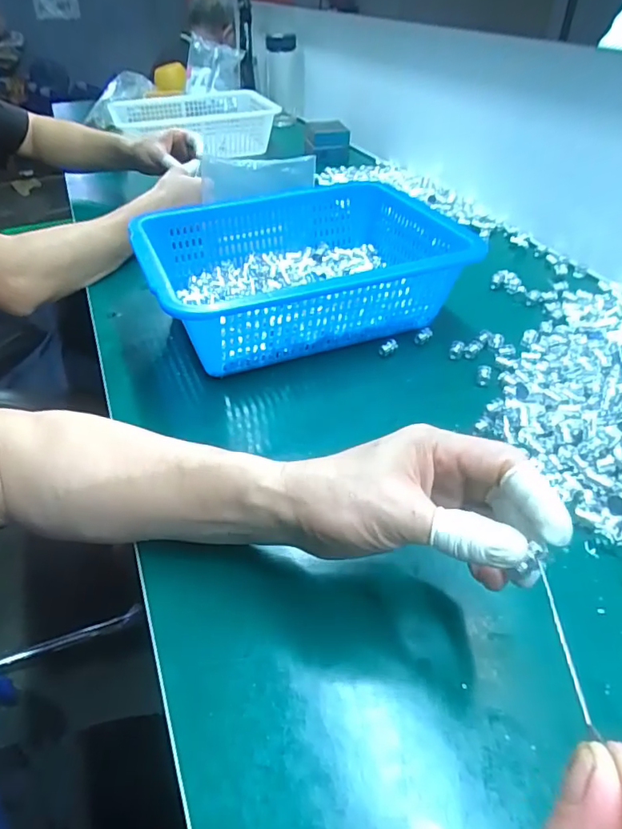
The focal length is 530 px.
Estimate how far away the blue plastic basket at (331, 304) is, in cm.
54.6
